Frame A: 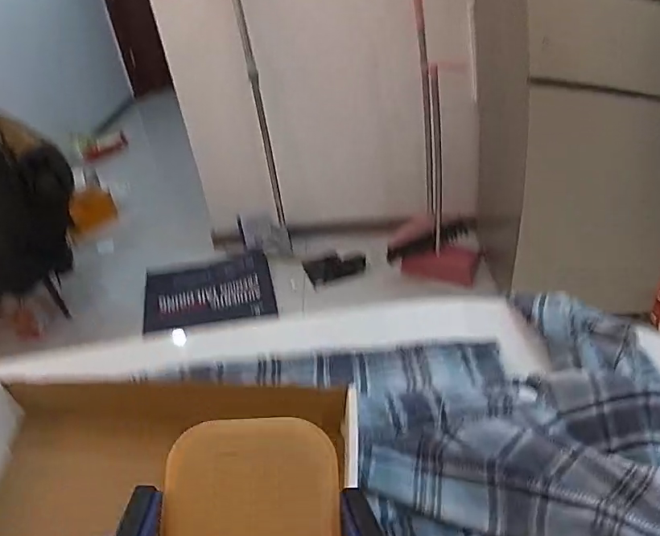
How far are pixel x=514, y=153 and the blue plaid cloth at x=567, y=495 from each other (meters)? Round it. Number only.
1.1
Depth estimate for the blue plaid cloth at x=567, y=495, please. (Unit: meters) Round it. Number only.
0.2
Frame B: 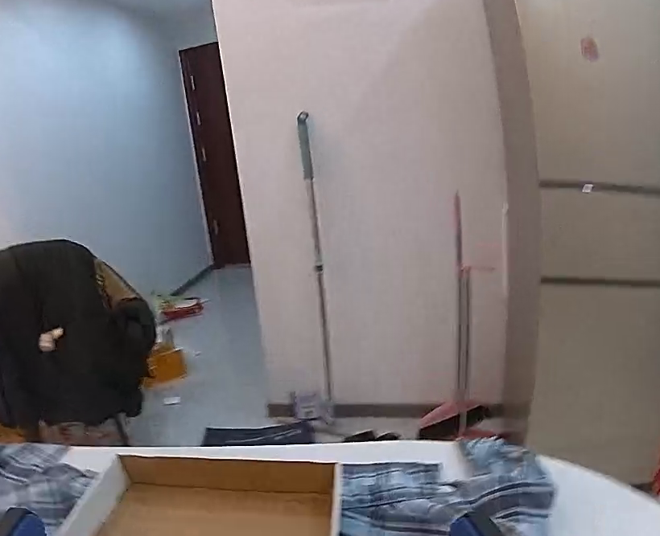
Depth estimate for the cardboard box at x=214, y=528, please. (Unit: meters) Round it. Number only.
0.4
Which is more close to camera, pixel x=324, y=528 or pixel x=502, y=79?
pixel x=324, y=528
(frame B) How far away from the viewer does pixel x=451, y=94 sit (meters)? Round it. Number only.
1.6
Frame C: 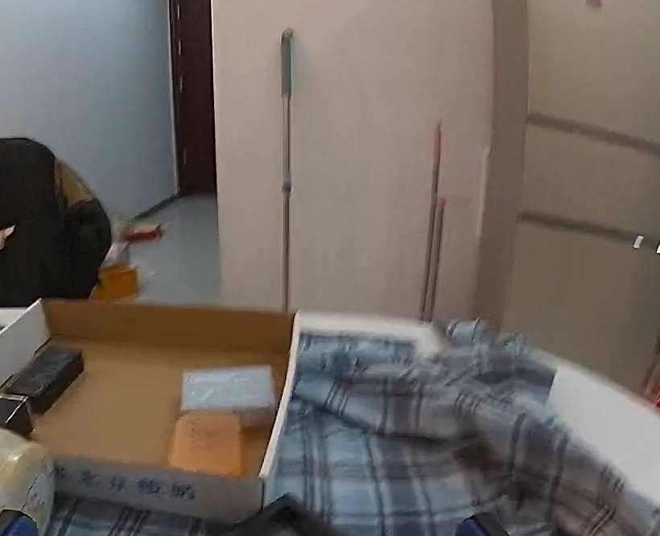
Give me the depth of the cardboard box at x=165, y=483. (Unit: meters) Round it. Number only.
0.2
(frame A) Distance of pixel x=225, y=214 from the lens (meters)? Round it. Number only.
1.7
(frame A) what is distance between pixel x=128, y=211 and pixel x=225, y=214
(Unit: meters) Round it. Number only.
0.7
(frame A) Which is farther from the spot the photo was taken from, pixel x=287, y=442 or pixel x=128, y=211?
pixel x=128, y=211
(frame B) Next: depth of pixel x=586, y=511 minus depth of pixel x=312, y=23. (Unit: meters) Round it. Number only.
-1.2
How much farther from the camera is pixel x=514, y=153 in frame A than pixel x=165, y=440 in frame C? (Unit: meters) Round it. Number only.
0.9
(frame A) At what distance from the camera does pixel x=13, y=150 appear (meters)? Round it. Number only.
1.2
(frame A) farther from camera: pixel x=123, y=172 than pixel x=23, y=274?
yep
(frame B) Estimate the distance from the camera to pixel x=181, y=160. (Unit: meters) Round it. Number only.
4.2
